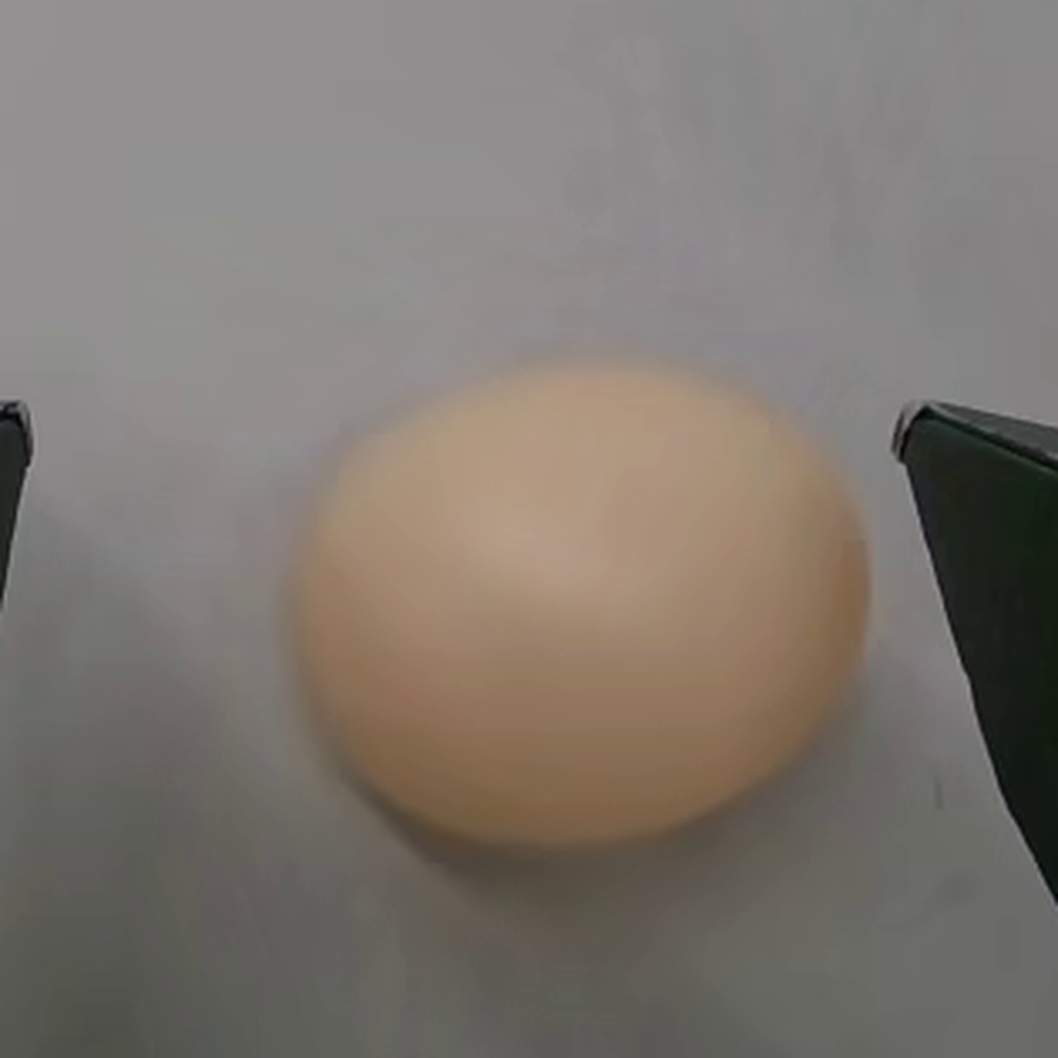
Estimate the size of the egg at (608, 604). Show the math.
Actual span ≈ 4.5 cm
Opposite edges: (297, 604), (868, 604)
Span in the image = 868 - 297 = 571 px
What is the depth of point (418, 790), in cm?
10.0
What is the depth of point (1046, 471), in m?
0.082
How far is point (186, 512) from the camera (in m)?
0.122
